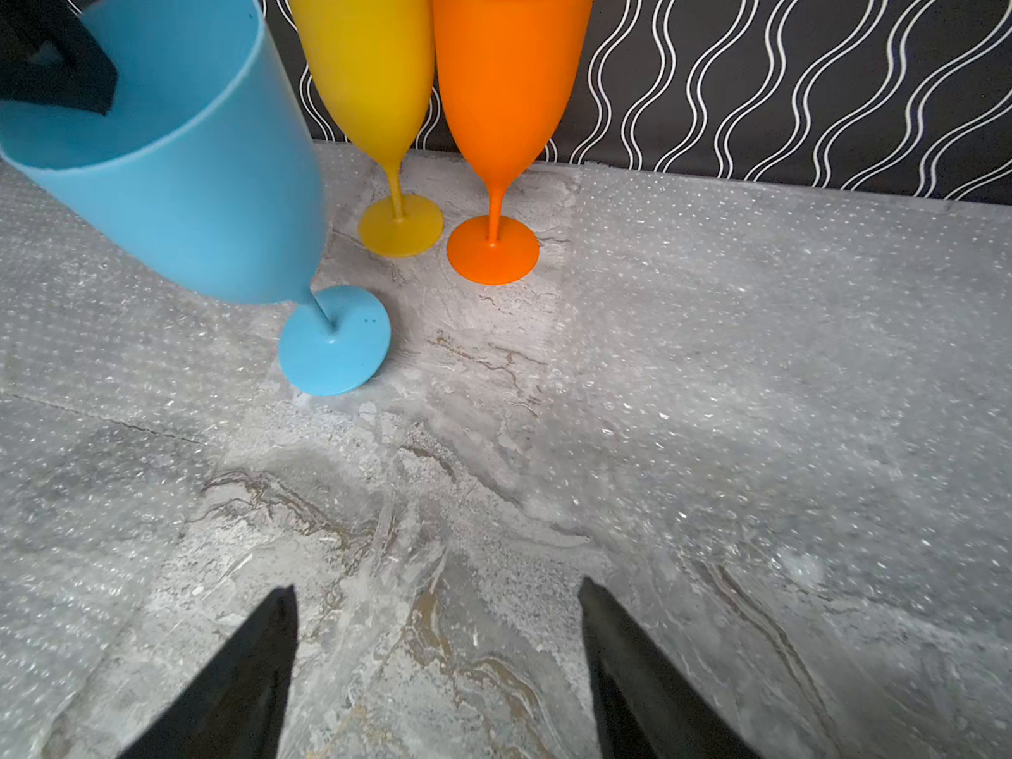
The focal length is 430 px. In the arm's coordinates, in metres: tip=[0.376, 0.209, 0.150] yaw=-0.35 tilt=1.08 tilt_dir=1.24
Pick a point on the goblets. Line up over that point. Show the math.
Goblets: at (486, 98)
Spot straight below the gripper: (461, 662)
Offset right in the image ≈ 0.018 m
Offset up in the image ≈ 0.232 m
Image right, in the arm's axes = (cos(yaw), sin(yaw)) = (cos(-0.35), sin(-0.35)) = (0.939, -0.343)
Image up, in the arm's axes = (-sin(yaw), cos(yaw)) = (0.343, 0.939)
Move = offset right · image right + offset up · image up = 0.018 · (0.939, -0.343) + 0.232 · (0.343, 0.939) = (0.096, 0.212) m
New position = tip + move = (0.376, 0.209) + (0.096, 0.212) = (0.472, 0.421) m
Length of the move = √(0.096² + 0.212²) = 0.233 m
Already lined up (within 0.02 m)? 0.233 ≥ 0.02, so no
